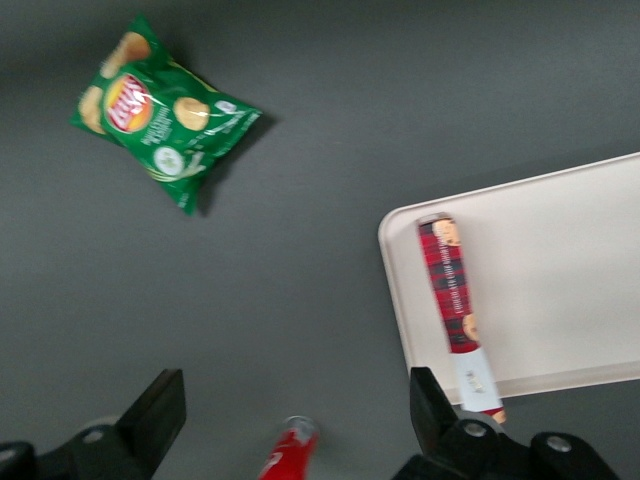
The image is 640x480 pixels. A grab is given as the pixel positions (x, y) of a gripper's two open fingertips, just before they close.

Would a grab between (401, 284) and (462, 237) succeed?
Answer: No

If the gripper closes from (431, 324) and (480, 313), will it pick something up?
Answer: Yes

